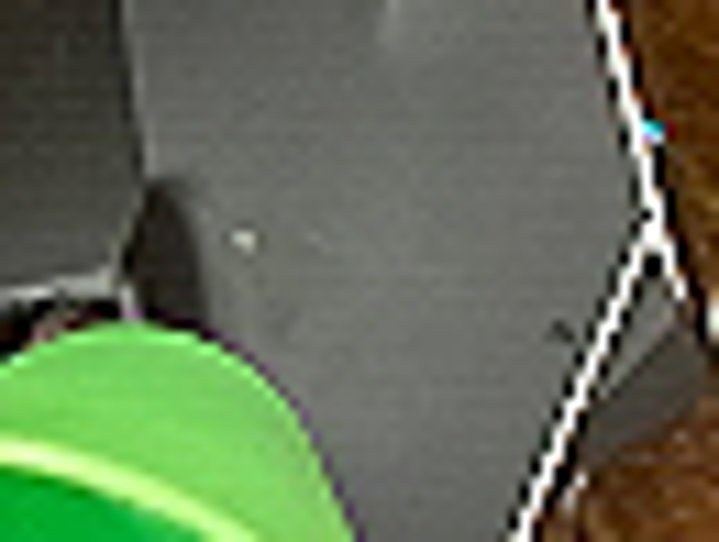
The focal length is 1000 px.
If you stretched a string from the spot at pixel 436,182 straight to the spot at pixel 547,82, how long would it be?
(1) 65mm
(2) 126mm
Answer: 1
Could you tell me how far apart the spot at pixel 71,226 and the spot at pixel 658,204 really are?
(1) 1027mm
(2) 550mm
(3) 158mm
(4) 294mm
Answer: 4
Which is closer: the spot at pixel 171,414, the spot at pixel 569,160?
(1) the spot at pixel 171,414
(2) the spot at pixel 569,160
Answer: 1
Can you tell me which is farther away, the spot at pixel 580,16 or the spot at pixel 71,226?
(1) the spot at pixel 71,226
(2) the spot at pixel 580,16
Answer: 1
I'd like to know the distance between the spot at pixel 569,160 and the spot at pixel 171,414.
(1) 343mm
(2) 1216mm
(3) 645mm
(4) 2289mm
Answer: 1
